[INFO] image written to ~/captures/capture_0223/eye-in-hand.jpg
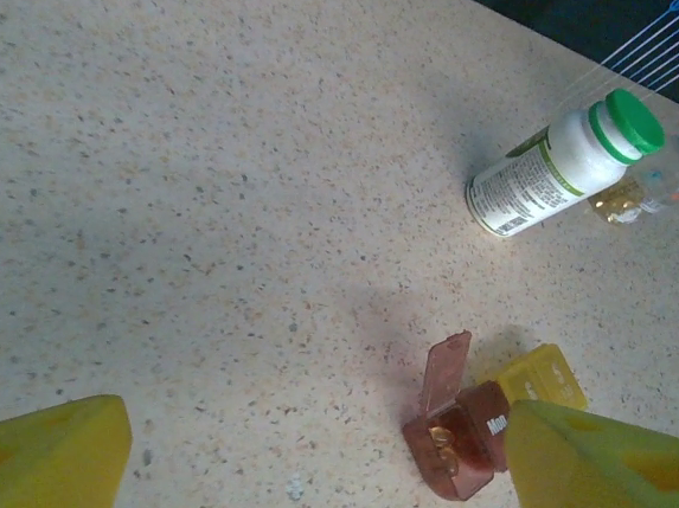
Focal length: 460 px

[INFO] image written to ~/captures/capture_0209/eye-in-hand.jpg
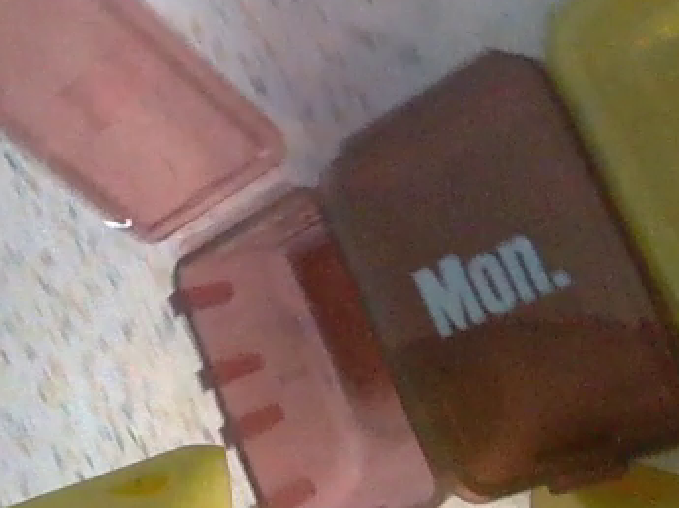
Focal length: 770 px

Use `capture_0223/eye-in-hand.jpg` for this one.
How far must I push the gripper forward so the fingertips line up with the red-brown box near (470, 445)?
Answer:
8.8 cm.
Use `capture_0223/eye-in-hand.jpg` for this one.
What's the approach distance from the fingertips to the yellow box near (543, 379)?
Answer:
13.0 cm.
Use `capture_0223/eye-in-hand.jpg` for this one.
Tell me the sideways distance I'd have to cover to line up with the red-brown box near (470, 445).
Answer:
Right 7.4 cm.
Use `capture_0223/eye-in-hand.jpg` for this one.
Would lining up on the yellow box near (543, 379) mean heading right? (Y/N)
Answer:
Y.
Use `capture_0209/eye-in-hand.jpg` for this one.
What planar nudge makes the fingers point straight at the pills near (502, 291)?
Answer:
Right 1.1 cm, up 3.2 cm.
